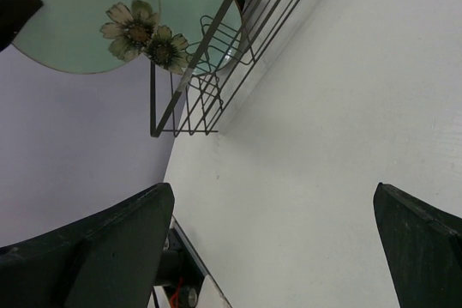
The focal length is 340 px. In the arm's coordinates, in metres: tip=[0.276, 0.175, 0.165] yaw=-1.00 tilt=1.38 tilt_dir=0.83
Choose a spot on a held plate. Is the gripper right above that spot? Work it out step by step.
Held plate: pixel (68, 15)
Where the gripper would land: (459, 223)
Offset right in the picture ≈ -0.318 m
Offset up in the picture ≈ 0.287 m
Picture right, in the arm's axes = (cos(yaw), sin(yaw)) = (cos(-1.00), sin(-1.00)) = (0.540, -0.841)
Picture up, in the arm's axes = (-sin(yaw), cos(yaw)) = (0.841, 0.540)
Move = offset right × picture right + offset up × picture up = -0.318 × (0.540, -0.841) + 0.287 × (0.841, 0.540) = (0.070, 0.422) m
New position = tip + move = (0.276, 0.175) + (0.070, 0.422) = (0.346, 0.597) m
Distance to move = √(0.070² + 0.422²) = 0.428 m
Lined up (within 0.02 m)? 0.428 ≥ 0.02, so no
